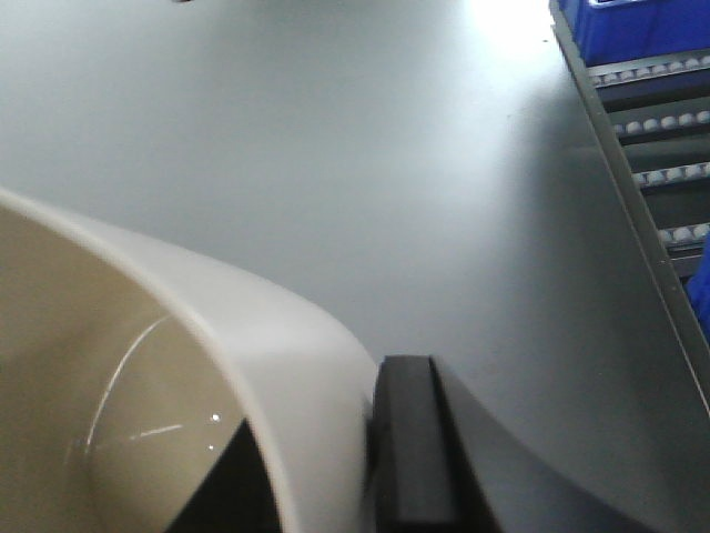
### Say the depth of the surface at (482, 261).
123.1 cm from the camera.

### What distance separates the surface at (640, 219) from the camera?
Close to 103.6 cm.

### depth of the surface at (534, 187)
Looks like 133.7 cm.

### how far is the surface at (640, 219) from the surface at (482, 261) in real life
Approximately 32.7 cm.

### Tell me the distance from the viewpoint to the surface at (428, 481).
It's about 7.8 cm away.

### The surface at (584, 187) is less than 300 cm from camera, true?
yes

